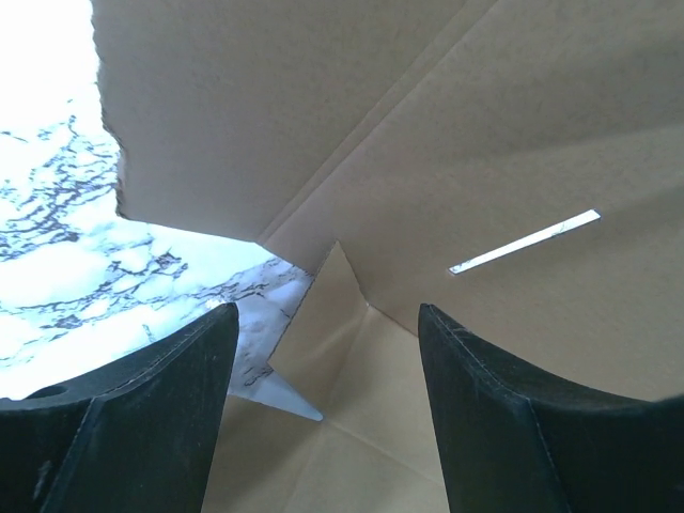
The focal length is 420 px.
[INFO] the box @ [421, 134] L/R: right
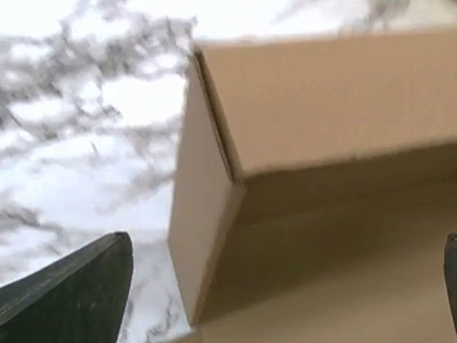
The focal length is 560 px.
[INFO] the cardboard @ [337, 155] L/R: right
